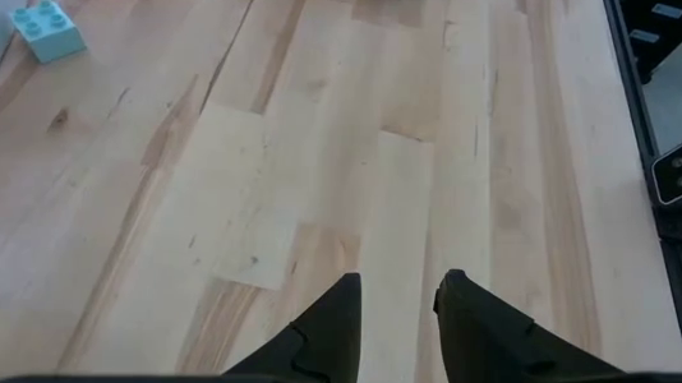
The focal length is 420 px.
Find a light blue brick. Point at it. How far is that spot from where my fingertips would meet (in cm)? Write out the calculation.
Where the fingertips would meet: at (399, 288), depth ≈ 11.0 cm
Light blue brick: at (46, 27), depth ≈ 28.6 cm
Ahead = object depth − fingertip depth = 28.6 − 11.0 = 17.6 cm
Right of the fingertips ≈ -23.0 cm
Down from the fingertips ≈ -15.1 cm
Straight-line distance = √(ahead² + right² + down²) = √(17.6² + (-23.0)² + (-15.1)²) = 32.7 cm
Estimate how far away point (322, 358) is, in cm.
6.2
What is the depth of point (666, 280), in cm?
30.4
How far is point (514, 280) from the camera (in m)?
0.28
